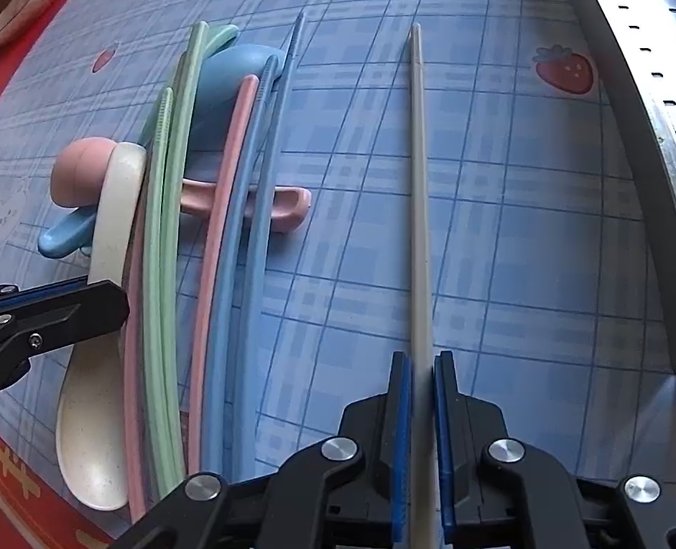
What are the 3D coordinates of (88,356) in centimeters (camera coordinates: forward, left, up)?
(15.9, 10.4, -3.4)

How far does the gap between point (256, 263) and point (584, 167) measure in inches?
4.74

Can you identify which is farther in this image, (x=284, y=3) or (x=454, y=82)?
(x=284, y=3)

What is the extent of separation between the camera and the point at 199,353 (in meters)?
0.15

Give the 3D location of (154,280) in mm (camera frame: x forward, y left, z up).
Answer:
(151, 67, -3)

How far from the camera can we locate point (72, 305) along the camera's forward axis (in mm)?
137

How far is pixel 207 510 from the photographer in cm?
6.9

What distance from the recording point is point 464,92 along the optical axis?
0.16 meters

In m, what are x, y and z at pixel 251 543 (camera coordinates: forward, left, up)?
(0.073, 0.019, -0.051)

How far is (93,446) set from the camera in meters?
0.15

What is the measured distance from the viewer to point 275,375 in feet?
0.49

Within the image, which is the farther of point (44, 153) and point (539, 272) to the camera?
point (44, 153)

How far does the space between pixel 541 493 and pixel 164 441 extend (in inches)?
4.75

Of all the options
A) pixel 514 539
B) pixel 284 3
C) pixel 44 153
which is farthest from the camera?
pixel 44 153

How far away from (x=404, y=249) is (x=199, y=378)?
0.277 feet

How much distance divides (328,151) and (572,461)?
0.14m

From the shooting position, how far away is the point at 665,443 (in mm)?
98

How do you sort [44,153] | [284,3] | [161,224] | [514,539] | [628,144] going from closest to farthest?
[514,539] → [628,144] → [161,224] → [284,3] → [44,153]

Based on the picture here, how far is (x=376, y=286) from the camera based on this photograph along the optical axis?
0.484 feet

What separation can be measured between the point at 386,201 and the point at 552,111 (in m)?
0.07

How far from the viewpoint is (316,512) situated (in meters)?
0.07

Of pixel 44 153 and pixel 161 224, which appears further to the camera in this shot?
pixel 44 153

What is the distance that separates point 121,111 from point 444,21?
199 millimetres
